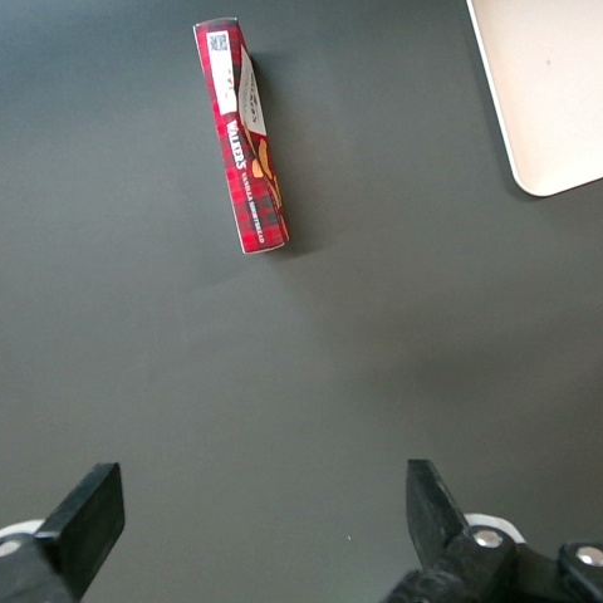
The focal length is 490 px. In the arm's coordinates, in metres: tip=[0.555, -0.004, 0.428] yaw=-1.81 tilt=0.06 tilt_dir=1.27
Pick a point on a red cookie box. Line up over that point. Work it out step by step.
Red cookie box: pixel (243, 140)
Spot straight below the gripper: (304, 295)
Gap right in the image ≈ -0.051 m
Gap up in the image ≈ 0.160 m
Image right, in the arm's axes = (cos(yaw), sin(yaw)) = (cos(-1.81), sin(-1.81)) = (-0.237, -0.972)
Image up, in the arm's axes = (-sin(yaw), cos(yaw)) = (0.972, -0.237)
Move = gap right × image right + gap up × image up = -0.051 × (-0.237, -0.972) + 0.160 × (0.972, -0.237) = (0.168, 0.012) m
New position = tip + move = (0.555, -0.004) + (0.168, 0.012) = (0.723, 0.008) m
Length of the move = √(0.168² + 0.012²) = 0.168 m
Lined up before the move (within 0.02 m)? 0.168 ≥ 0.02, so no
